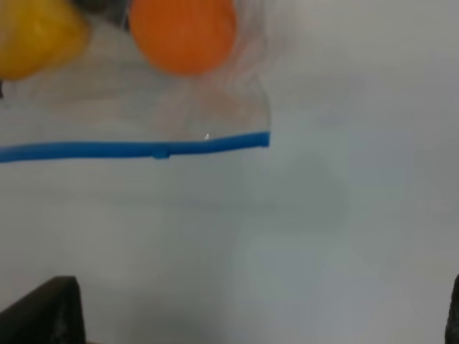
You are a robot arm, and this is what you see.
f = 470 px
the orange forward separation from the jaw tips along the approach axis: 25.6 centimetres
